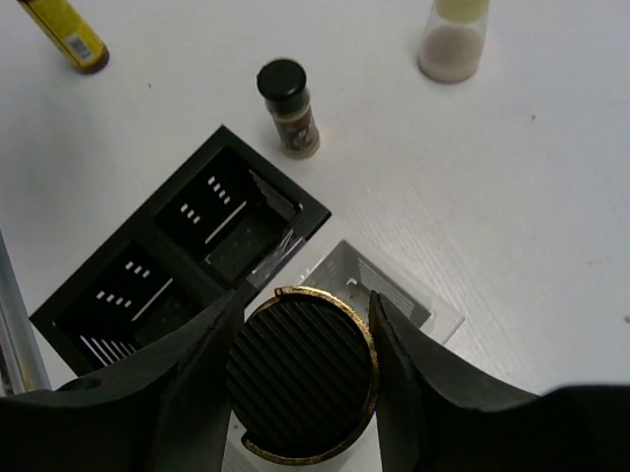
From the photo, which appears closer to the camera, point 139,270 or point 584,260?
point 139,270

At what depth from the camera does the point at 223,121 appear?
1.605ft

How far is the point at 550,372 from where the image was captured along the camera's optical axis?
0.371 m

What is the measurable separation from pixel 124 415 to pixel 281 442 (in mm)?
60

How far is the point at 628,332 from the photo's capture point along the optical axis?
37.3cm

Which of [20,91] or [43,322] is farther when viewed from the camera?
[20,91]

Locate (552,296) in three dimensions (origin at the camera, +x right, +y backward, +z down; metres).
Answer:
(0.209, -0.391, 0.053)

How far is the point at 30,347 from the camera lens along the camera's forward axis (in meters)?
0.438

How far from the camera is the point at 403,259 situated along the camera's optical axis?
0.418m

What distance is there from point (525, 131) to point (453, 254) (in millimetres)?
146

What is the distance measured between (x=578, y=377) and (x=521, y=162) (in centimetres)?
20.1

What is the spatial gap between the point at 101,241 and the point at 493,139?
15.92 inches

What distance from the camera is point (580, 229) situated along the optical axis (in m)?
0.406

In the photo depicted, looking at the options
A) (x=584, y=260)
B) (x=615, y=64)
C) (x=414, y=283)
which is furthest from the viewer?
(x=615, y=64)

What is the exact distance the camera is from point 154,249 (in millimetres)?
307

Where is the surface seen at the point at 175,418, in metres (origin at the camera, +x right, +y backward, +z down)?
(-0.025, -0.081, 0.033)

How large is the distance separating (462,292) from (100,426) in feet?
1.255

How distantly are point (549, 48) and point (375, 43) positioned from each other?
0.180 meters

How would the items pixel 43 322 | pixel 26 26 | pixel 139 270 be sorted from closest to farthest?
pixel 43 322 → pixel 139 270 → pixel 26 26

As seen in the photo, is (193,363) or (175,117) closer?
(193,363)

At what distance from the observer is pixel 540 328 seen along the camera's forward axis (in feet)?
1.258

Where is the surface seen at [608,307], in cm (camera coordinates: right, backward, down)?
(25.4, -38.2, 6.2)

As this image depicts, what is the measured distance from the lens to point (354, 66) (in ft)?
1.609
